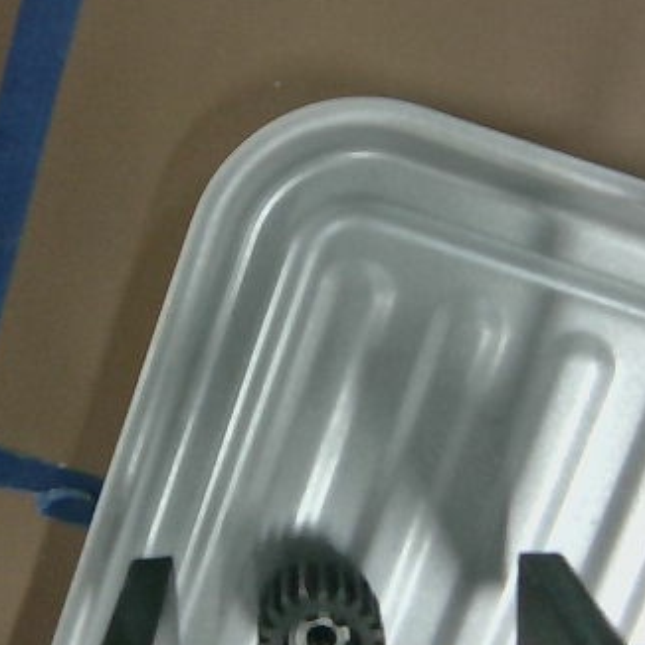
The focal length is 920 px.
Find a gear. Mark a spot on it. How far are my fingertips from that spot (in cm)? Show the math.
Where the fingertips would meet: pixel (344, 602), depth ≈ 16.0 cm
Gear: pixel (323, 642), depth ≈ 15.7 cm
Ahead = object depth - fingertip depth = 15.7 - 16.0 = -0.3 cm
Right of the fingertips ≈ -0.4 cm
Down from the fingertips ≈ 0.6 cm
Distance = √(ahead² + right² + down²) = √((-0.3)² + (-0.4)² + 0.6²) = 0.8 cm
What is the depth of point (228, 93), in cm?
15.8
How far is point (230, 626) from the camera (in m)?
0.166
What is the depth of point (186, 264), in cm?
15.6
